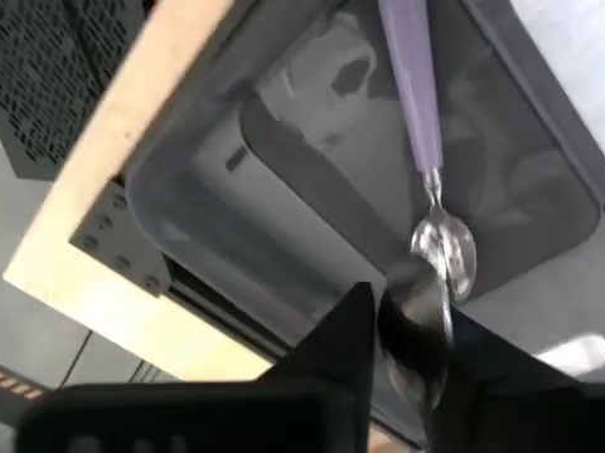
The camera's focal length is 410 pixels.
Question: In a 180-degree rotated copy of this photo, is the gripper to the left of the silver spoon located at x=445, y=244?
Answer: No

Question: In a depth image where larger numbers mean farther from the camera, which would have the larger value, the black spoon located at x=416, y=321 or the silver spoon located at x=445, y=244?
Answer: The silver spoon

